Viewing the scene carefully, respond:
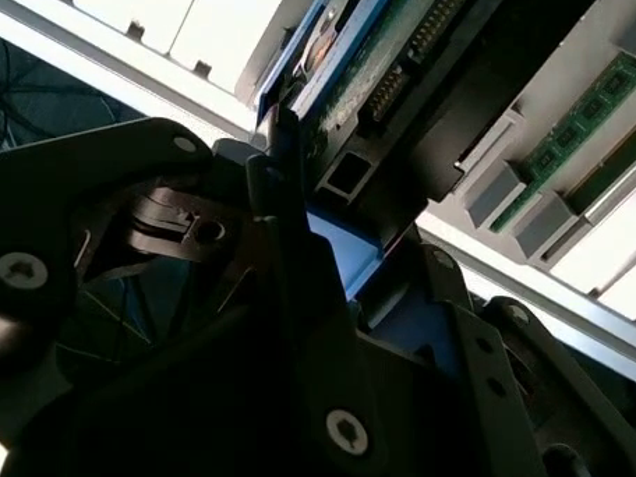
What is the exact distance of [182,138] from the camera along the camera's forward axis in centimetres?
11.1

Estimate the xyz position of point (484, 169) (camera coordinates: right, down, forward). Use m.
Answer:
(0.089, -0.038, 0.302)

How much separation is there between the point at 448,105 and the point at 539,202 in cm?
22.3

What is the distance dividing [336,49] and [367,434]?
4.58 inches

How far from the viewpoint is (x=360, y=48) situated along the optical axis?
0.470ft

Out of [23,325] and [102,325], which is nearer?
[23,325]

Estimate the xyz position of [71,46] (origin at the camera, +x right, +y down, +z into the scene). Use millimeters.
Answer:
(-134, -105, 285)

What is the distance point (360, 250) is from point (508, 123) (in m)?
0.188

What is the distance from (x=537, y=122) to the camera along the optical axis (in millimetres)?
296

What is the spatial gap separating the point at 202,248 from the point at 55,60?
0.233 meters

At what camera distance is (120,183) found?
91mm

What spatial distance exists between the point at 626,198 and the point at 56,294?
0.338 meters

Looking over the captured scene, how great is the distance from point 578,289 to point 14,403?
0.364 metres

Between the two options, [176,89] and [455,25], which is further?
[176,89]

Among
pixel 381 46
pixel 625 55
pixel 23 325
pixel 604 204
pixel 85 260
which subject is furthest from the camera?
pixel 604 204

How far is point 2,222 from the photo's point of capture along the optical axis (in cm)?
7.1

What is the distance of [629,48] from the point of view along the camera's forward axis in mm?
265

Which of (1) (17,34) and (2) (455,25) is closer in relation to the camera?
(2) (455,25)

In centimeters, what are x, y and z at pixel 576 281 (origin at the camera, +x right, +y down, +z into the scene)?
(16.3, 2.6, 36.2)

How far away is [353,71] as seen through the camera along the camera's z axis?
0.140 metres

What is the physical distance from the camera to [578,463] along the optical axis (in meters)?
0.101

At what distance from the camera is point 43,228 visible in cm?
7.4

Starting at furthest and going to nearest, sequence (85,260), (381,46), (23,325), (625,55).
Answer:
(625,55) > (381,46) > (85,260) > (23,325)
